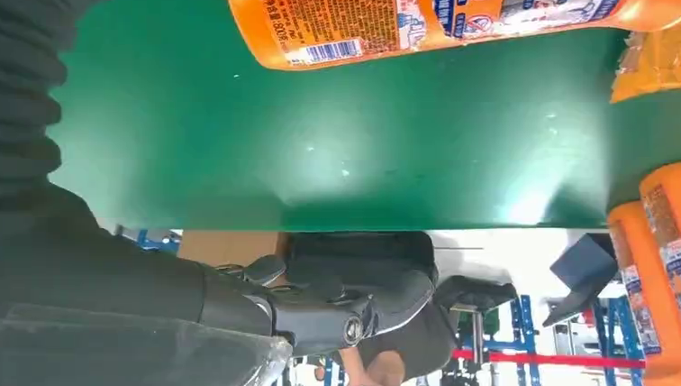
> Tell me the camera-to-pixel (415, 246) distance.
66.4 centimetres.
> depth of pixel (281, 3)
17.8 centimetres.
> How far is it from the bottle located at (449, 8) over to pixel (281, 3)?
7.8 centimetres.
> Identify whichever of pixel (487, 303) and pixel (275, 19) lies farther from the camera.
Pixel (487, 303).
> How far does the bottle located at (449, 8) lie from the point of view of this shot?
18.1 centimetres.
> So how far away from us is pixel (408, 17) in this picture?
18.6 centimetres.
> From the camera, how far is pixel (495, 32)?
19.3 centimetres.
